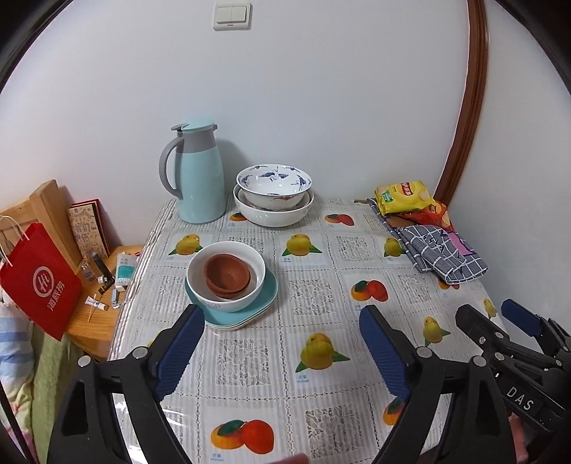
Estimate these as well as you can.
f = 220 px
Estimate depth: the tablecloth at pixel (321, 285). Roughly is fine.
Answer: I'd say 409 mm.
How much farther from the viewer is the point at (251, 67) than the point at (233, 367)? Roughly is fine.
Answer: Around 116 mm deeper.
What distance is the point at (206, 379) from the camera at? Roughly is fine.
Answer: 262 mm, roughly.
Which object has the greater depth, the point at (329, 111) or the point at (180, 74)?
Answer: The point at (329, 111) is the more distant one.
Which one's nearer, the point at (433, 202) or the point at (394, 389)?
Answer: Looks like the point at (394, 389).
